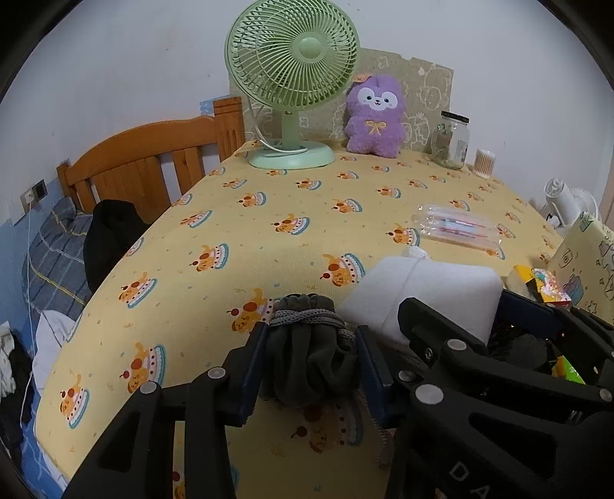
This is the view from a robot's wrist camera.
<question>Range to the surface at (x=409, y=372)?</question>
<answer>roughly 6.7 centimeters</answer>
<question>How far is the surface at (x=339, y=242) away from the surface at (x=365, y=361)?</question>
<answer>roughly 14.9 centimeters</answer>
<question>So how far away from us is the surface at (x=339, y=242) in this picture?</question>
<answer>roughly 22.1 centimeters</answer>
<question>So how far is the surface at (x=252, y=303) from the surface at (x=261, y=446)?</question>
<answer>roughly 9.9 centimeters</answer>
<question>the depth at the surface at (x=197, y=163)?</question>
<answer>roughly 59.1 centimeters</answer>
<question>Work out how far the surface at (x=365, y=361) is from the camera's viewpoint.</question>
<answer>roughly 8.5 centimeters</answer>
